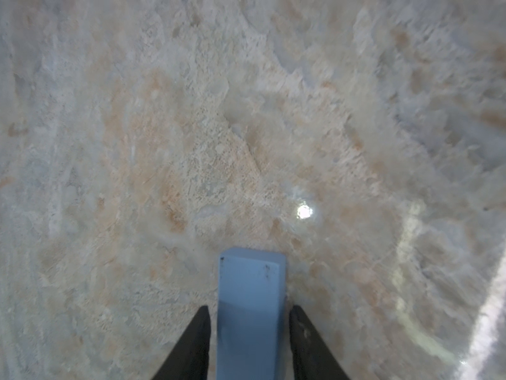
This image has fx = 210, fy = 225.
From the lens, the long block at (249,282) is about 3.5 inches away.
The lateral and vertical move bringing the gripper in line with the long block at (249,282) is 0.0 inches to the left and 0.6 inches up.
